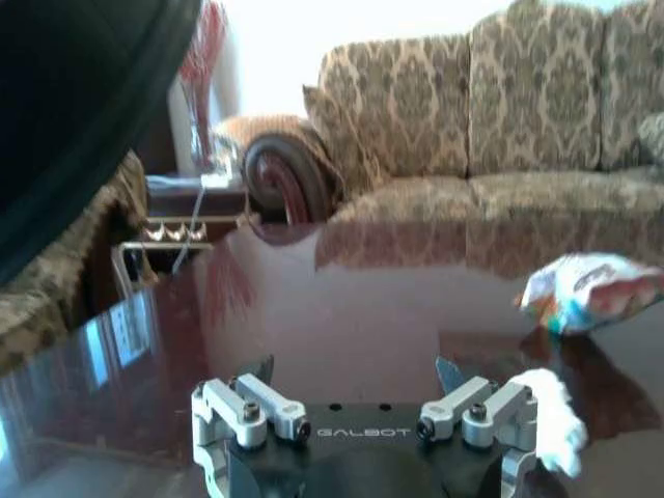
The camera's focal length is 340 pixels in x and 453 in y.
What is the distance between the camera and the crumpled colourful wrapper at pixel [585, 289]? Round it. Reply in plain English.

The camera's distance to the crumpled colourful wrapper at pixel [585, 289] comes out to 29 centimetres.

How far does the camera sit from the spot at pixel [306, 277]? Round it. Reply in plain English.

The depth of the spot at pixel [306, 277] is 51 centimetres.

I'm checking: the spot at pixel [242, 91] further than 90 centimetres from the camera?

Yep

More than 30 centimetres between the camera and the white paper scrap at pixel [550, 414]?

Nope

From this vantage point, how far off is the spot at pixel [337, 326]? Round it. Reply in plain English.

Along the camera's viewing axis, the spot at pixel [337, 326] is 38 centimetres out.

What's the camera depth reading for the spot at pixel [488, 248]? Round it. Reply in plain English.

Along the camera's viewing axis, the spot at pixel [488, 248] is 55 centimetres out.

